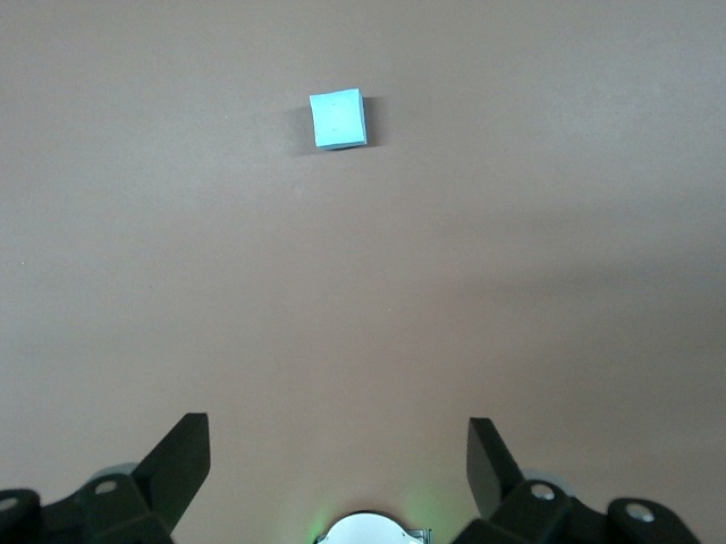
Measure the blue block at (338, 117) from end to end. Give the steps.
True span ≈ 6.5 cm
Edge pixels: (335, 92), (343, 148)
Span in pixels = √((343 - 335)² + (148 - 92)²) = 57 px
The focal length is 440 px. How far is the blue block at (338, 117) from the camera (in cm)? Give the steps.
Depth = focal length · true span / span in pixels = 440 · 6.5 / 57 = 50.2 cm
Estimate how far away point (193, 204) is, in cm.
61.2
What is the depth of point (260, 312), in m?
0.64
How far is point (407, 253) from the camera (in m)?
0.61
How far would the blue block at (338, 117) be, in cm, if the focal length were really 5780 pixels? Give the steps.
Depth = focal length · true span / span in pixels = 5780 · 6.5 / 57 = 659.1 cm
